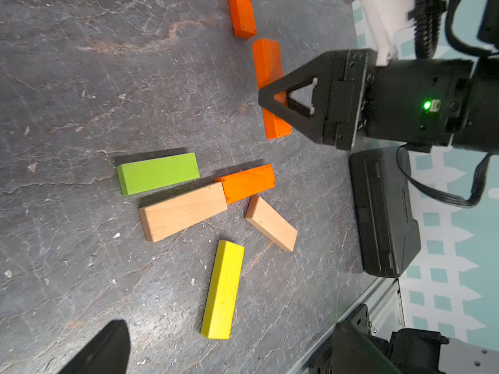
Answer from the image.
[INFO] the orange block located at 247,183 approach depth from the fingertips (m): 0.215
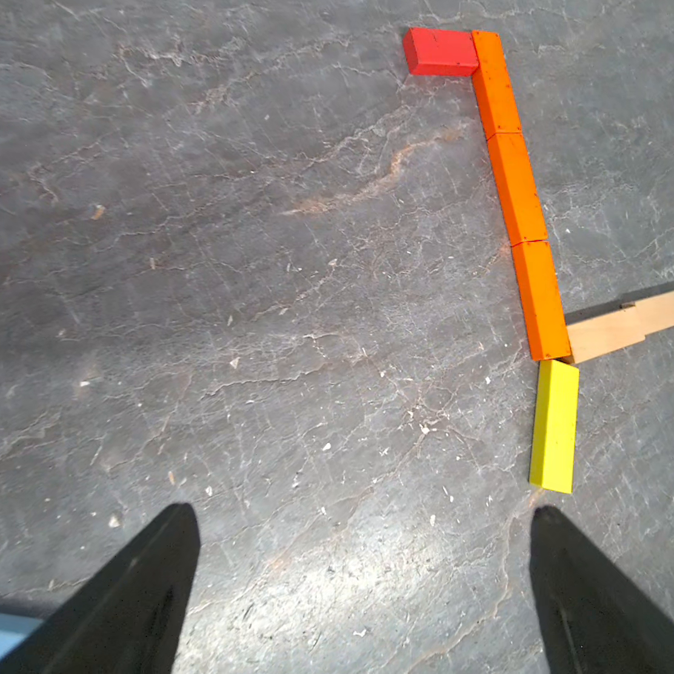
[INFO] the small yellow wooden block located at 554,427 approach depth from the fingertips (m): 0.170
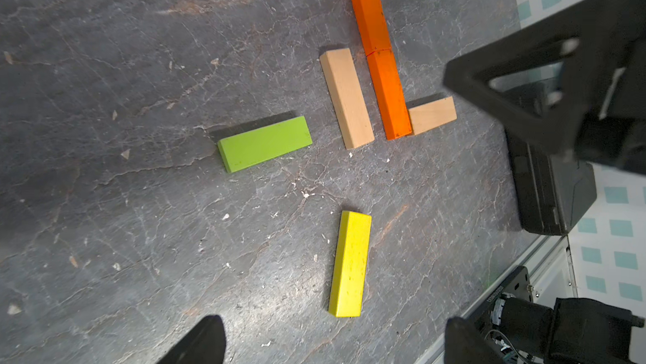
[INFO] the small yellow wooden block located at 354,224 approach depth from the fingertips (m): 0.155
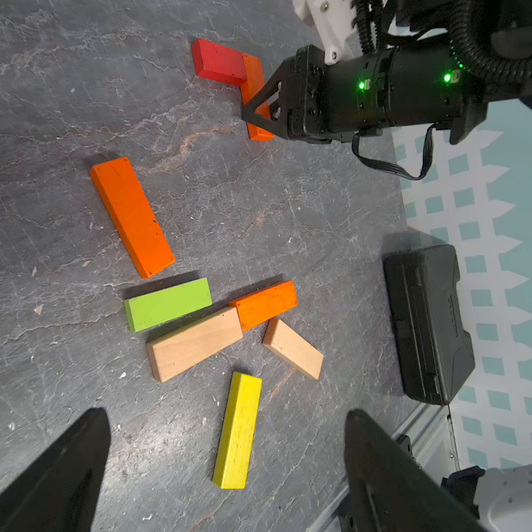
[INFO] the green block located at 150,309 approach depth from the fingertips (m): 0.132
